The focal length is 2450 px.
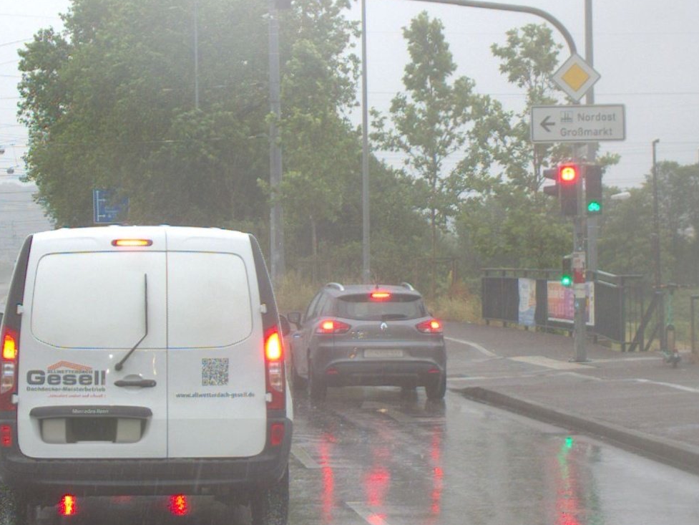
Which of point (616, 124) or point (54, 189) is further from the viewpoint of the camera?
point (616, 124)

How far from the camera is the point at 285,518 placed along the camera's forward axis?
45.1ft

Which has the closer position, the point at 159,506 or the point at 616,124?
the point at 159,506

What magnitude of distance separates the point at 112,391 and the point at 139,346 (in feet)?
0.95

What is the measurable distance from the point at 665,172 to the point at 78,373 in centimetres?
2697

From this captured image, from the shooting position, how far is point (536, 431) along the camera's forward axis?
3990 cm

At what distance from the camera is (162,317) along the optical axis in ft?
44.8

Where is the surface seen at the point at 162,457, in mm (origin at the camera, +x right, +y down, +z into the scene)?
(-1040, 1074, 13584)

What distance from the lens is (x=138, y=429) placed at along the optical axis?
13.6 m

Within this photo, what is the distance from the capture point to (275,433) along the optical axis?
13.7 m

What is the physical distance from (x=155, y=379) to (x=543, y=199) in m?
44.2

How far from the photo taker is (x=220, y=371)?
1362 centimetres

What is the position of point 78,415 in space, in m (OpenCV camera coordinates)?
(-1.50, 0.84, 13.47)

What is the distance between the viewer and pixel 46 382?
1358cm

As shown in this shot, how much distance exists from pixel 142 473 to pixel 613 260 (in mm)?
33220

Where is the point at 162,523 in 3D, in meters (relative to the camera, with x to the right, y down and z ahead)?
(-1.04, 1.44, 13.60)

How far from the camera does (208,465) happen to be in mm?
13628

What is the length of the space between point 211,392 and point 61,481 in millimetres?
969

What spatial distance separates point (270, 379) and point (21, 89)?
2120mm

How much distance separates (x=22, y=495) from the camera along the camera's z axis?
13.7 metres

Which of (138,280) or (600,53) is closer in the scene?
(138,280)
